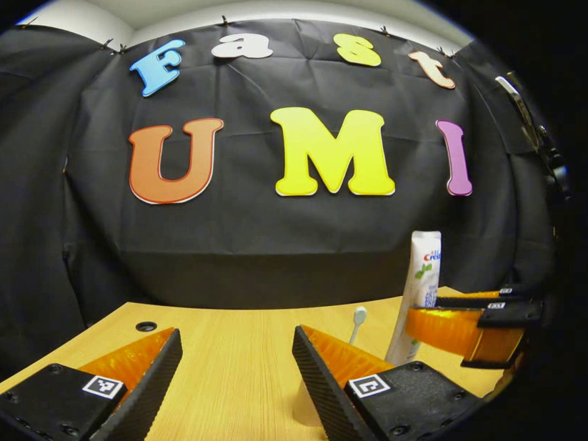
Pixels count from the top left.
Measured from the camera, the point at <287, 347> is 14.6 inches away.
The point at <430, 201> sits 24.4 inches from the camera.
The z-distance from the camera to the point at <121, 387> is 1.7 inches.
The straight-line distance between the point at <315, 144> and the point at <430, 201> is 15.7 inches.
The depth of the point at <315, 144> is 23.6 inches.
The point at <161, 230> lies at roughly 19.6 inches from the camera.
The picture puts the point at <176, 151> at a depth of 20.9 inches.
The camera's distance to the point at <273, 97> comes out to 23.6 inches.
